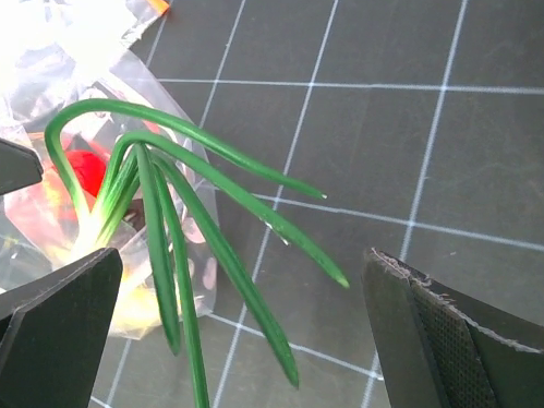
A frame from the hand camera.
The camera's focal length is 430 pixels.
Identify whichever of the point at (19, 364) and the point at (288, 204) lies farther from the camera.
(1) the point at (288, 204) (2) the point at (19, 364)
1
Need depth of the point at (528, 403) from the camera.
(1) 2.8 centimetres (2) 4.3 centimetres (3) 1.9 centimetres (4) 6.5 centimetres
4
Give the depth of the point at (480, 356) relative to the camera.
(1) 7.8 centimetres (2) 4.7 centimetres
1
